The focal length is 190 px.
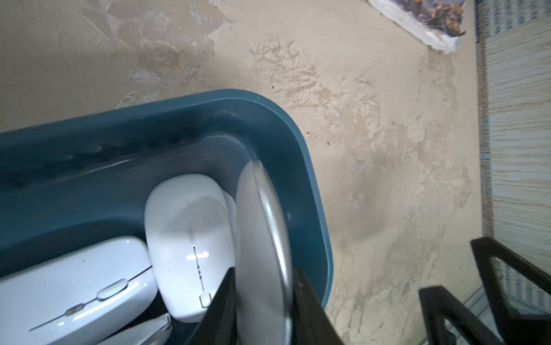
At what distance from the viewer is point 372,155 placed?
0.238m

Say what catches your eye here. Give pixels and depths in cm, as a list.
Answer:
- storage box (298, 143): 11.9 cm

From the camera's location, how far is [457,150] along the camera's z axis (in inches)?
12.75

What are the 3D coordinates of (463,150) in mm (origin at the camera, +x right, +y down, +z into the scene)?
(340, -27, 332)

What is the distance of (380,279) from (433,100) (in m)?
0.255

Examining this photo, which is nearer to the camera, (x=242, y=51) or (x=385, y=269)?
(x=242, y=51)

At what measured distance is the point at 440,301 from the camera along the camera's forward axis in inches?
4.79

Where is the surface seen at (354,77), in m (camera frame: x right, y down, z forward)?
(0.100, -0.096, 0.220)

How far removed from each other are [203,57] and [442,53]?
0.346 m

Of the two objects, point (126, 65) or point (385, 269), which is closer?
point (126, 65)

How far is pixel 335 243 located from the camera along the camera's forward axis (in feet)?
0.721

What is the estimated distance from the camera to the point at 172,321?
0.496 feet

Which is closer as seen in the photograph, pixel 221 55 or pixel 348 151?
pixel 221 55

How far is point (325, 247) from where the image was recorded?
0.137 m

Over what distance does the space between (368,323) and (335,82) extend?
0.941ft

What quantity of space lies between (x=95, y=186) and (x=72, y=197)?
1.3cm

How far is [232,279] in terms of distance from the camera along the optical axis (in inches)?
3.24

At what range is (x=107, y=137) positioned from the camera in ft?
0.323
